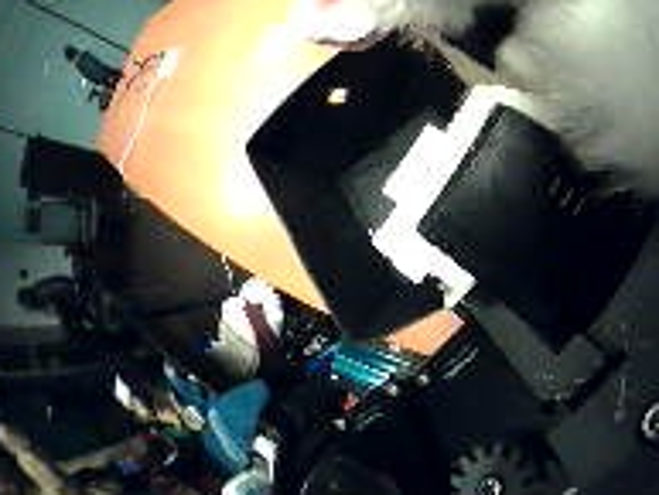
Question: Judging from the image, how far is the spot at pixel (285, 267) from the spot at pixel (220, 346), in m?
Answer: It comes to 0.951 m.

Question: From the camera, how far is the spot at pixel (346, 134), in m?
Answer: Close to 0.415 m.

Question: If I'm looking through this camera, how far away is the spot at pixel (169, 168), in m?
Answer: I'd say 0.877 m.

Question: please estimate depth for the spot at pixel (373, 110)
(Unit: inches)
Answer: It's 15.3 in away.

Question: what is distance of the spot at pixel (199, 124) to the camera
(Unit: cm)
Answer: The spot at pixel (199, 124) sits about 79.1 cm away.

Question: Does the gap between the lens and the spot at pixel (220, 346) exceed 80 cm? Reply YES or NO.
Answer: YES

